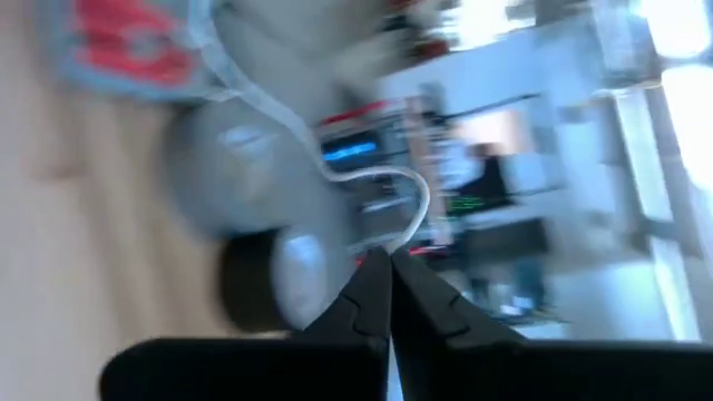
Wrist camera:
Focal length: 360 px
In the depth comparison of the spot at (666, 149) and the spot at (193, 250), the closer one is the spot at (193, 250).
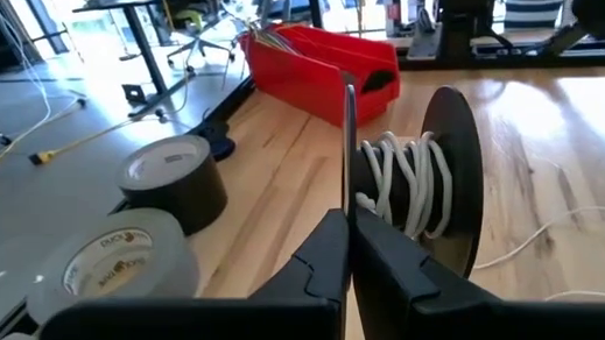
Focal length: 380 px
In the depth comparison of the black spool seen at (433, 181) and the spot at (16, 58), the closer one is the black spool seen at (433, 181).
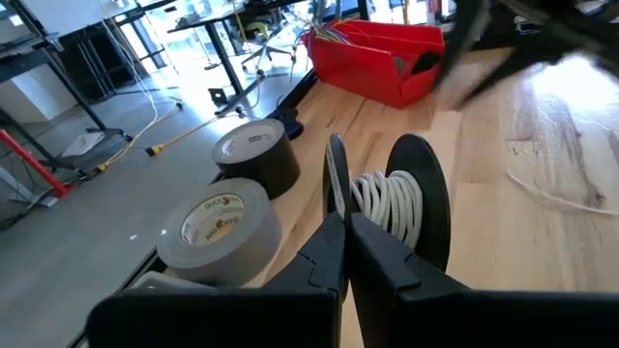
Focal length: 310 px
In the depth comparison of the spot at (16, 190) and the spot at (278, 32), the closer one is the spot at (16, 190).
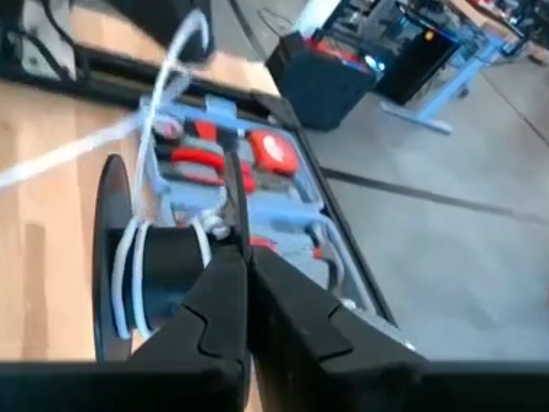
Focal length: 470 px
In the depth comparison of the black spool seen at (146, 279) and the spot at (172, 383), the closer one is the spot at (172, 383).
